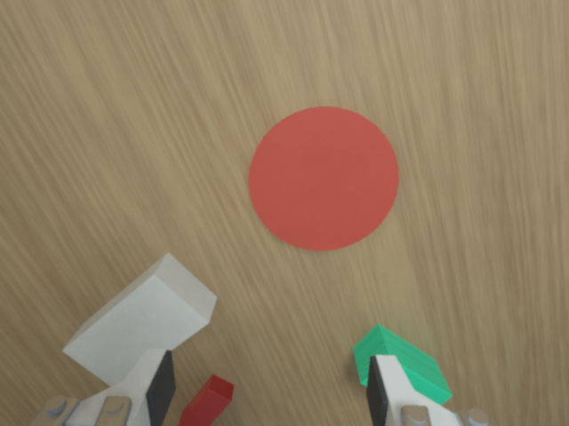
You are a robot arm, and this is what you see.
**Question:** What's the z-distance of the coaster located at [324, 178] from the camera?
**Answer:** 25.1 cm

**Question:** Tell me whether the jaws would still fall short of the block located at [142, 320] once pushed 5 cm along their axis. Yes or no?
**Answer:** Yes

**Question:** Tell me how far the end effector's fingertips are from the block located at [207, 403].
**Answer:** 23.2 cm

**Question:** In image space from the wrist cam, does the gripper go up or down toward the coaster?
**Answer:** Up

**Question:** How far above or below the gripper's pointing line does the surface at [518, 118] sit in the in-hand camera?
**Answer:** Up 6.5 cm

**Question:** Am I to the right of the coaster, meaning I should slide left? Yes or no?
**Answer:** No

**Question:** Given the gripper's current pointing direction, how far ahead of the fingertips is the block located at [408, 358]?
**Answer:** 13.6 cm

